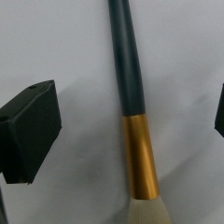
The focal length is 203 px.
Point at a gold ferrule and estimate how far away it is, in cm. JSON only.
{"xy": [141, 155], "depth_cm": 10.3}
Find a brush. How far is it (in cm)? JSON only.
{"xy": [132, 84], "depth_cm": 10.6}
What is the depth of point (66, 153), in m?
0.114
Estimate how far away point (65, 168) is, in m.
0.115
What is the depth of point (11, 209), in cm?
11.5
